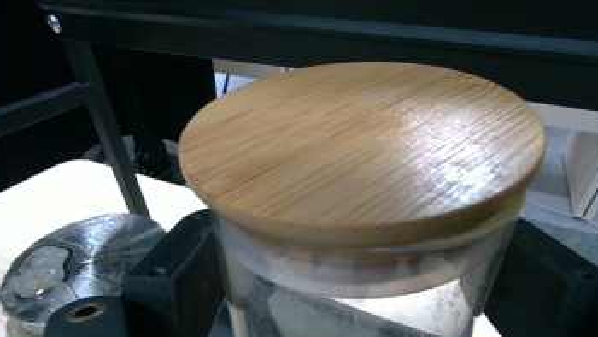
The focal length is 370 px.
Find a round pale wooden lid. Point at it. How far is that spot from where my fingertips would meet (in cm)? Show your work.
Where the fingertips would meet: at (343, 227), depth ≈ 11.2 cm
Round pale wooden lid: at (351, 154), depth ≈ 5.3 cm
Ahead = object depth - fingertip depth = 5.3 - 11.2 = -5.9 cm
Right of the fingertips ≈ -0.4 cm
Down from the fingertips ≈ -1.4 cm
Distance = √(ahead² + right² + down²) = √((-5.9)² + (-0.4)² + (-1.4)²) = 6.1 cm
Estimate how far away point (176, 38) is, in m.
0.172
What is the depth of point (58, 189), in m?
0.374
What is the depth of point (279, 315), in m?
0.058
